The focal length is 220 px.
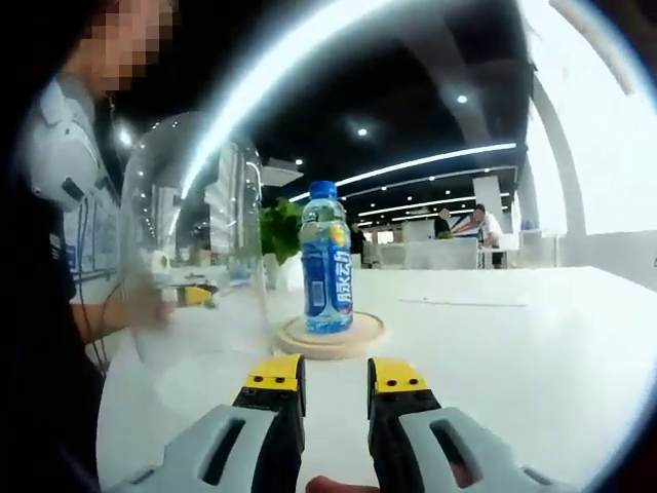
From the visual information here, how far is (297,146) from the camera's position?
329.3 cm

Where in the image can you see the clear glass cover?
(190,257)

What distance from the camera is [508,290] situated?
431 millimetres

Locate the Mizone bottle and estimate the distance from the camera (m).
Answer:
[326, 259], 0.275 m

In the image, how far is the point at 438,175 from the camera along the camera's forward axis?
433.5 cm

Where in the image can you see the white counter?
(534,339)

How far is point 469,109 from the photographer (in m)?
2.139

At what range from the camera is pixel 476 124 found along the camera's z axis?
95.48 inches

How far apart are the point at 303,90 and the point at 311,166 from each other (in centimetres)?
197.0

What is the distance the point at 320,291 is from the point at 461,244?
98.8 cm

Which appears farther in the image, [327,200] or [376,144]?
[376,144]

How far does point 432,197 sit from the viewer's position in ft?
16.802

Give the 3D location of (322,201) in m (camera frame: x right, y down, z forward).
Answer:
(-0.020, -0.070, 0.288)

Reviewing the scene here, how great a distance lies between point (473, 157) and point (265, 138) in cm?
393.3

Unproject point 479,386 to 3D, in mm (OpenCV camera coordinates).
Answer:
(121, 113, 130)

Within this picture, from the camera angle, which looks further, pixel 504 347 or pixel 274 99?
pixel 274 99

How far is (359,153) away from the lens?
3.586 m

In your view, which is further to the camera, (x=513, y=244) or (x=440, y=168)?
(x=440, y=168)

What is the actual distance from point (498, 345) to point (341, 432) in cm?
20.6

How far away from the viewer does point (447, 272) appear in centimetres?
91.1
